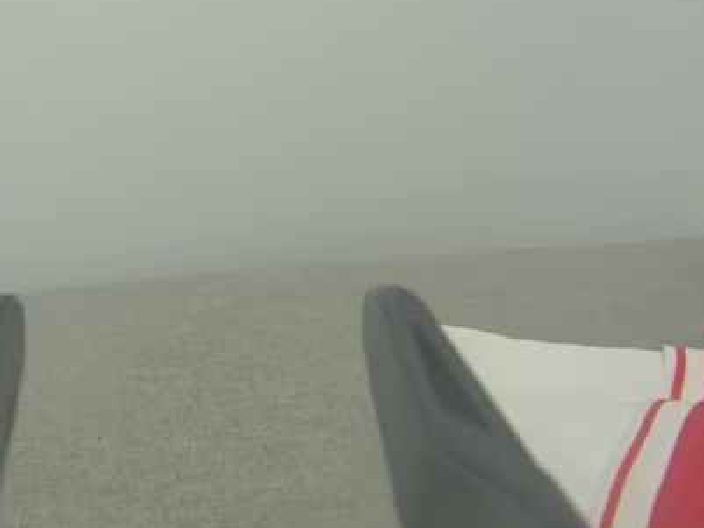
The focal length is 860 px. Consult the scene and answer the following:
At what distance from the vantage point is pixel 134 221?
615 mm

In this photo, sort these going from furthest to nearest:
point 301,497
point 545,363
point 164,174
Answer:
1. point 164,174
2. point 545,363
3. point 301,497

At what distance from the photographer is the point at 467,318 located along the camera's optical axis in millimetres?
430

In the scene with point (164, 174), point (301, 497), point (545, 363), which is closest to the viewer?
point (301, 497)

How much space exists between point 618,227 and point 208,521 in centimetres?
54.7

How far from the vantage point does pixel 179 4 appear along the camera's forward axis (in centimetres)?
56.0

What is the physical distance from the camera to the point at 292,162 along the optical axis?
0.633m

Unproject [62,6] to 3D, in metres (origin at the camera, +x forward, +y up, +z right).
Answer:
(0.536, 0.167, -0.187)

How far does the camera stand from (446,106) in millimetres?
652

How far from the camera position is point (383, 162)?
2.152 ft

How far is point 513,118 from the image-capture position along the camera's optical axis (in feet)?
2.210

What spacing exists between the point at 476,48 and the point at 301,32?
133 mm

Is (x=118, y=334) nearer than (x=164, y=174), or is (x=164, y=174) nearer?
(x=118, y=334)

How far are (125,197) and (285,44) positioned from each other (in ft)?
0.513

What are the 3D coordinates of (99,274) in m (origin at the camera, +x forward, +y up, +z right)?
(0.623, -0.008, -0.188)

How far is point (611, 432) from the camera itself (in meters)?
0.316

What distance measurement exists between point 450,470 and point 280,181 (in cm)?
56.6

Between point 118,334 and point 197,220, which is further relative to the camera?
point 197,220

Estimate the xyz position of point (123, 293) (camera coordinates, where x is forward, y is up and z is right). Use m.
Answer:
(0.449, -0.016, -0.122)

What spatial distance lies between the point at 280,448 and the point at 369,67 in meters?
0.364

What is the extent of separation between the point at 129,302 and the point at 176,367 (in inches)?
3.15

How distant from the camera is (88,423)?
12.99 inches

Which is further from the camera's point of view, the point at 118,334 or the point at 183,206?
the point at 183,206
